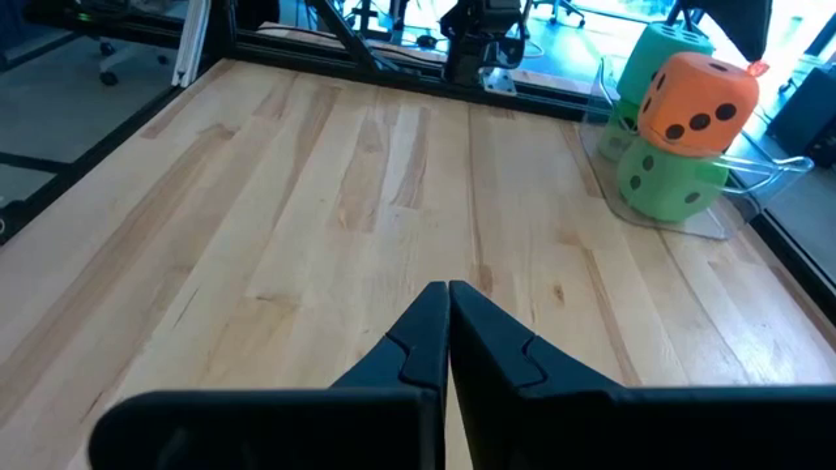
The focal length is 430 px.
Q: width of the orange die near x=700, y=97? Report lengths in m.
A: 0.096 meters
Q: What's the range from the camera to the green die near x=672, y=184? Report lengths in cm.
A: 45.8 centimeters
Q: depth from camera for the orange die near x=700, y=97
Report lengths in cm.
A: 40.6 centimeters
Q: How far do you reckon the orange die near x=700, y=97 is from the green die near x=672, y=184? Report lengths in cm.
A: 9.4 centimeters
